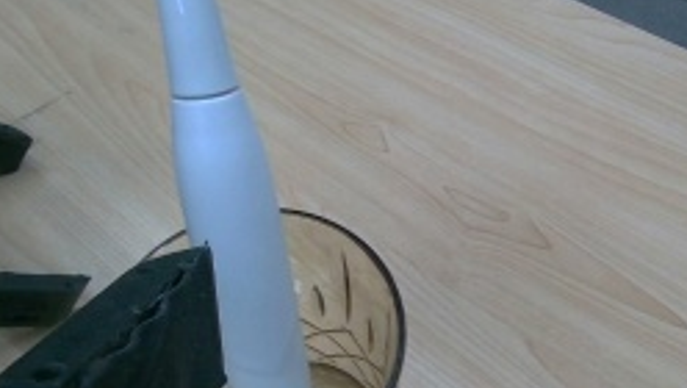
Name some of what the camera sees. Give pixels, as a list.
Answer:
- glass (350, 336)

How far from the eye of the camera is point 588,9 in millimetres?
391

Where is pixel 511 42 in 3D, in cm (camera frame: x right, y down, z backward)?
(10.5, -9.4, -37.3)

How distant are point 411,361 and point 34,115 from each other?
248 mm

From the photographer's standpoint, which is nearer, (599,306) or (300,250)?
(300,250)

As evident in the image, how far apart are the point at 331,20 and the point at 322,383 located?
237 millimetres

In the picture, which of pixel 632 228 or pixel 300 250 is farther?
pixel 632 228

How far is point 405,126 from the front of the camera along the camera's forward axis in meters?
0.334

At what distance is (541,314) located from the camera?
25.9 cm

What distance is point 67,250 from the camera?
0.981 feet

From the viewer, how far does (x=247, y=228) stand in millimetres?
153

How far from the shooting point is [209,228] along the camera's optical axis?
15.2 cm

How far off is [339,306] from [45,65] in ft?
0.874

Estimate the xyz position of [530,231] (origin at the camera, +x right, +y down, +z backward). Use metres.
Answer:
(0.092, 0.018, -0.286)

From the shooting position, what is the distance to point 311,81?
358 mm

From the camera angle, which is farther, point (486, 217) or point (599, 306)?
point (486, 217)

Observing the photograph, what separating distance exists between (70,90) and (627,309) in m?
0.319

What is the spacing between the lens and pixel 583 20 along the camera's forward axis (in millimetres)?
383
